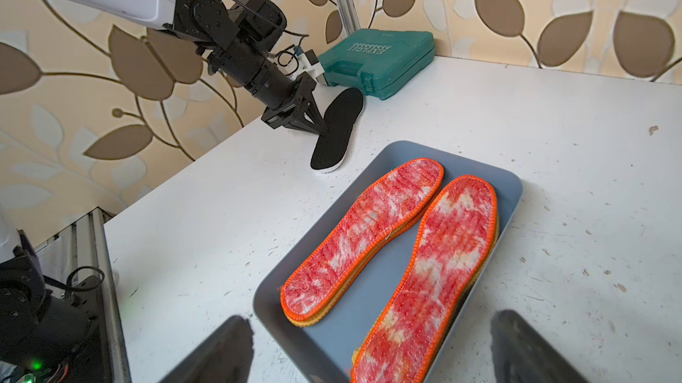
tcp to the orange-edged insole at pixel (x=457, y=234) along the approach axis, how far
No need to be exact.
7 inches
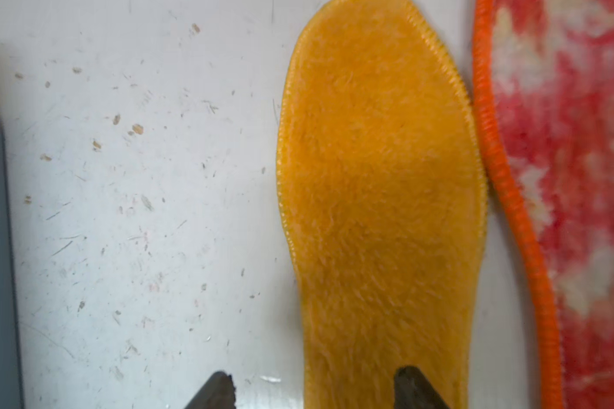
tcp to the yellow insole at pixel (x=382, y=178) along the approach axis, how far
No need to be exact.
2 inches
